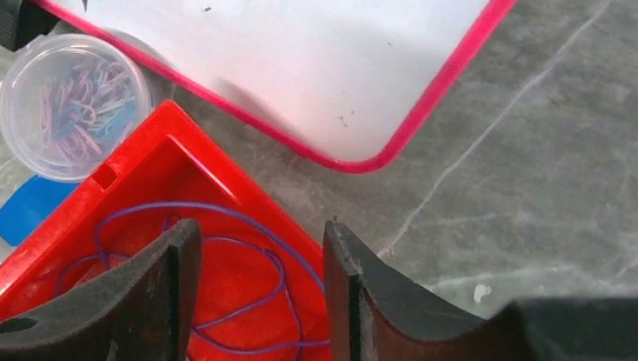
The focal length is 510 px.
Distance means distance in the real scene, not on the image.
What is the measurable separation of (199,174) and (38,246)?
0.09 m

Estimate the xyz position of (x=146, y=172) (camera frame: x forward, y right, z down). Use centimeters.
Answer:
(18.4, -6.4, -0.3)

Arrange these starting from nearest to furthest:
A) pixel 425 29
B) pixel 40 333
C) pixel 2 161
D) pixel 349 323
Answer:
pixel 40 333
pixel 349 323
pixel 425 29
pixel 2 161

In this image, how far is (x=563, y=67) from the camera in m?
0.26

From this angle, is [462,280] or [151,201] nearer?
[151,201]

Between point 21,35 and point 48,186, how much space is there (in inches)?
2.66

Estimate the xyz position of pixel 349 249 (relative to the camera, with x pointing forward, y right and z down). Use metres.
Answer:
(0.113, 0.006, 0.015)

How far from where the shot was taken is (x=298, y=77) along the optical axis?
0.19 m

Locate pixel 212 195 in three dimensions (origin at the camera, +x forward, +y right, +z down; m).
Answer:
(0.247, -0.052, 0.007)

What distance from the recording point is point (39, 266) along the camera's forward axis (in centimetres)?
17.3

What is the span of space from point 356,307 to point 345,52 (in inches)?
4.35

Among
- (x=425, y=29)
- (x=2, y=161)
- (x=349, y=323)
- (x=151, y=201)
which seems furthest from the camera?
(x=2, y=161)

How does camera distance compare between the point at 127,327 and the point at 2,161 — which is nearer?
the point at 127,327

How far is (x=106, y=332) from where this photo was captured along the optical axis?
0.226 feet

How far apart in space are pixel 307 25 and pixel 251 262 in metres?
0.12

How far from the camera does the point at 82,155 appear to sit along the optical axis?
0.20 meters

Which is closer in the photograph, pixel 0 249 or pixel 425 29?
pixel 425 29

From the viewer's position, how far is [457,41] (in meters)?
0.16

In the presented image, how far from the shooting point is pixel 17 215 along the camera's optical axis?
0.22 meters

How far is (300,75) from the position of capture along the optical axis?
18.9 cm

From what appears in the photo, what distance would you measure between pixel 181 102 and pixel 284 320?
118 mm

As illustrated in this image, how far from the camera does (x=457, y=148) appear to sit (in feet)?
0.85

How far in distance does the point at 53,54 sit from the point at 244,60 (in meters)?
0.08
